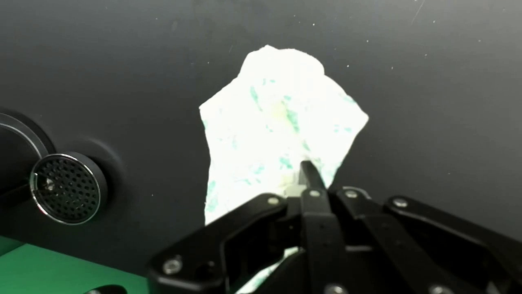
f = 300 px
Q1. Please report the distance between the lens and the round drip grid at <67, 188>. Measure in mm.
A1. 360 millimeters.

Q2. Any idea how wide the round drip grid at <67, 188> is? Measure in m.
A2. 0.088 meters.

